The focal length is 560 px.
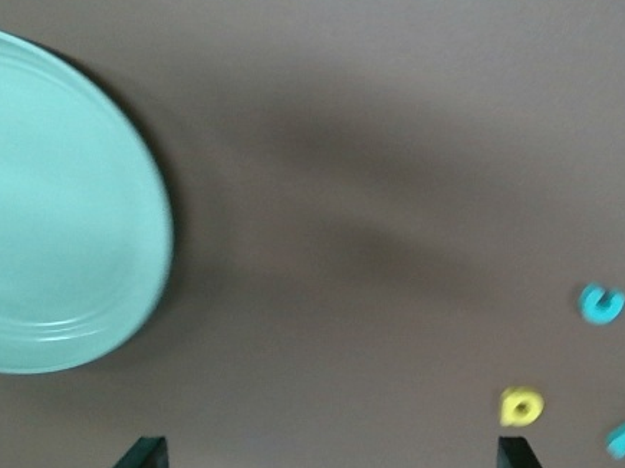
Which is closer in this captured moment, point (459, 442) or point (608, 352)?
point (608, 352)

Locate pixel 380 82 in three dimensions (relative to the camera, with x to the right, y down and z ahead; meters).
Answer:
(0.037, -0.081, 0.297)

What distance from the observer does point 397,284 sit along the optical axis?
13.37 inches

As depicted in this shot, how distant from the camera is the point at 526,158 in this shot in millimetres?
304

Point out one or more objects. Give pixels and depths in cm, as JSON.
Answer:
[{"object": "green plate", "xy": [20, 195], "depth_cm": 33.5}]

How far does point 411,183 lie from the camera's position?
0.315 meters

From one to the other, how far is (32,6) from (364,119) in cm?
17.9

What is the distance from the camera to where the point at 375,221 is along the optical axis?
0.326m

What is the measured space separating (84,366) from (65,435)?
62 millimetres

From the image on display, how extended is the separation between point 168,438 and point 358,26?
0.986 feet

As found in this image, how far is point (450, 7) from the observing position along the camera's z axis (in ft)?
0.916

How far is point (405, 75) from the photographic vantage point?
11.57 inches

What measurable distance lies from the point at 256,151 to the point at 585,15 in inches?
7.44

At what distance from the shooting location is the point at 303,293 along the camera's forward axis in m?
0.347

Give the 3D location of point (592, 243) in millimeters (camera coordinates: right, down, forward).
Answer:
(168, 6, 319)

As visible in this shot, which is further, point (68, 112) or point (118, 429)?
point (118, 429)

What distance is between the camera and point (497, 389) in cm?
36.2

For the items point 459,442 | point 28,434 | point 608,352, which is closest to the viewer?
point 608,352
